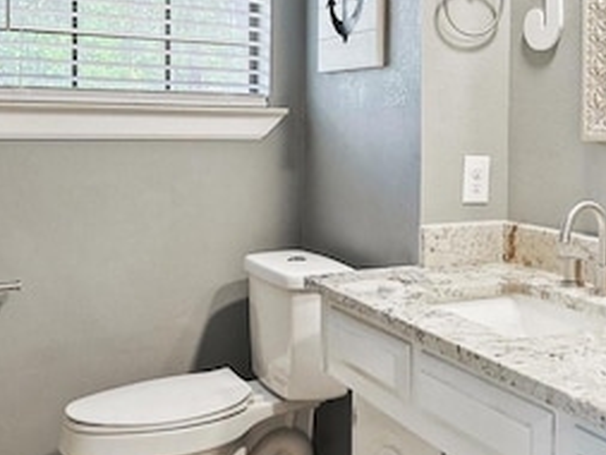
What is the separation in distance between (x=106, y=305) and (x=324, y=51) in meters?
1.06

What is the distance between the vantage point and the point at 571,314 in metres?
1.71

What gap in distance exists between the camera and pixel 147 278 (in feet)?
8.98

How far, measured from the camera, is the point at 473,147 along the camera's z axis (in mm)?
2109

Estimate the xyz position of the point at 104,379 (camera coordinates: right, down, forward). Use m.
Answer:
(-0.60, 0.46, 2.74)

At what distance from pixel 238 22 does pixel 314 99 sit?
37 centimetres

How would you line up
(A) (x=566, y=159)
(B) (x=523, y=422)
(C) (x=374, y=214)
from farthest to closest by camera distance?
(C) (x=374, y=214), (A) (x=566, y=159), (B) (x=523, y=422)

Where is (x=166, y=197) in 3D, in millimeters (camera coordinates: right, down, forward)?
(-429, -108, 2714)

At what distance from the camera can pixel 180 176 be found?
2717mm

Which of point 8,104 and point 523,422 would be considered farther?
point 8,104

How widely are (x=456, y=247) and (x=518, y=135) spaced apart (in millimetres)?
350

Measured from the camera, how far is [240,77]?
9.09 ft

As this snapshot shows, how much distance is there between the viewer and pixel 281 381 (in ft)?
8.07

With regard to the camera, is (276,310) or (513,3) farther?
(276,310)

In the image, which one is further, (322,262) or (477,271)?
(322,262)

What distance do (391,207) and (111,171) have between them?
94cm

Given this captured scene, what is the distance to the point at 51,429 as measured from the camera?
8.90 feet

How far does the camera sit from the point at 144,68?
265 centimetres

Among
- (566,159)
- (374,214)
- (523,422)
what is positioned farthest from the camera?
(374,214)

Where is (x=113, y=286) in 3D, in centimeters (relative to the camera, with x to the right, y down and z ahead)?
(-58, 17, 271)

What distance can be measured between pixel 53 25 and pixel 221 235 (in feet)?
2.78

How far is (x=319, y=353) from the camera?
2.38 m

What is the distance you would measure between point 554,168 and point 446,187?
0.96 ft
